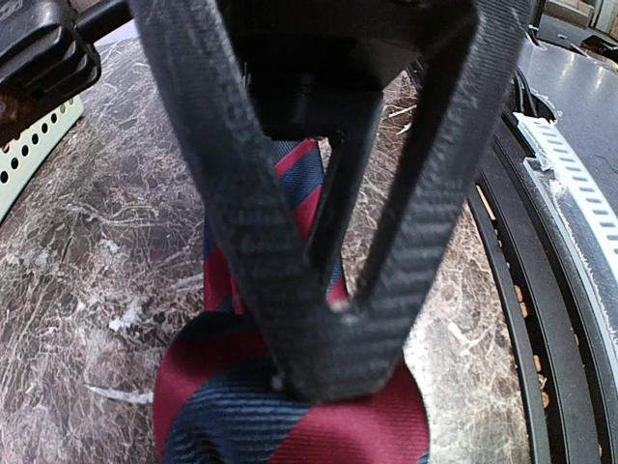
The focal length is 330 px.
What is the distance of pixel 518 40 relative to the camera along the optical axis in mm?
37

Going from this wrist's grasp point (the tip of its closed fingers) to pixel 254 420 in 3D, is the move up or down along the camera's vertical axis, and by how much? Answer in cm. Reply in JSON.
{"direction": "up", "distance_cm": 2.4}

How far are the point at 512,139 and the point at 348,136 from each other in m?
0.188

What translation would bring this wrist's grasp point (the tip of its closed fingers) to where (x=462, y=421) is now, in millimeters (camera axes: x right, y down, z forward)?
(58, 17, 8)

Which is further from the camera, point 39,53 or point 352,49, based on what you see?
point 352,49

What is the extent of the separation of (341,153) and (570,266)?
147 mm

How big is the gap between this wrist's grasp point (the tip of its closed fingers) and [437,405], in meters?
0.052

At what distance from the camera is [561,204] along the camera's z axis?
0.164 meters

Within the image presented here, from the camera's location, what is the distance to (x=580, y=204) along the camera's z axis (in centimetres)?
16.5

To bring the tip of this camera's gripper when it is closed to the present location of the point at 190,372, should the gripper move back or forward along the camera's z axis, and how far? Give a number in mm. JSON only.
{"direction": "back", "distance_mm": 35}

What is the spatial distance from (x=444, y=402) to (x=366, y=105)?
0.112 m

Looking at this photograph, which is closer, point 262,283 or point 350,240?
point 262,283

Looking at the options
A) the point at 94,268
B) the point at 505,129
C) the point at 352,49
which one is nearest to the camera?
the point at 352,49

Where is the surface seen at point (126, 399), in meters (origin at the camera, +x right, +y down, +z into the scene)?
(-0.070, 0.066, 0.108)

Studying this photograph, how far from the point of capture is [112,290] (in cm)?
14.1

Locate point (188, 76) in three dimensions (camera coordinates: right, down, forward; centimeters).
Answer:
(-1.3, -1.8, 3.3)

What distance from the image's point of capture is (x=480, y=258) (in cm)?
14.8

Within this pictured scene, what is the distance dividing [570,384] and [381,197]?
135 millimetres

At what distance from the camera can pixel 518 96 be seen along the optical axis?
26.8 centimetres

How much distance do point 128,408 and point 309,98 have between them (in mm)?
133

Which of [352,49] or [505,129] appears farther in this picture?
[505,129]

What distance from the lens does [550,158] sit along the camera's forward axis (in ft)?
0.642

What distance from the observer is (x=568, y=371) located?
106 millimetres

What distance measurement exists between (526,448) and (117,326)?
180 millimetres

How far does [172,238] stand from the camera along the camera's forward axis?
0.525 ft

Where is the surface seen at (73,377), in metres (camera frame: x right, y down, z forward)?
(-0.099, 0.063, 0.112)

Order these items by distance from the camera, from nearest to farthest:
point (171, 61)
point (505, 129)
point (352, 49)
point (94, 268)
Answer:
point (171, 61) < point (352, 49) < point (94, 268) < point (505, 129)
